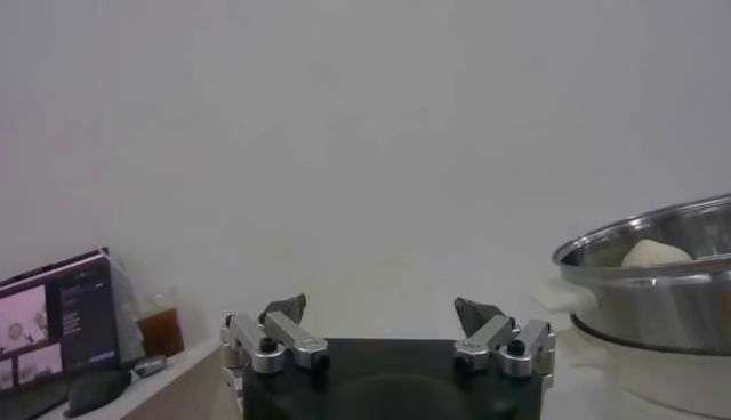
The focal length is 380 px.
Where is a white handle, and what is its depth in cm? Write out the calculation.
Position in the image: (564, 298)
Edge pixels: (533, 296), (594, 296)
Span in pixels = 594 - 533 = 61 px
True span ~ 6.3 cm
Distance from the camera = focal length * true span / span in pixels = 380 * 6.3 / 61 = 39.2 cm
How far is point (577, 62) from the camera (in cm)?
70.8
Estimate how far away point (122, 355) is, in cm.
81.5
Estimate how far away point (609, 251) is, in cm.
49.8
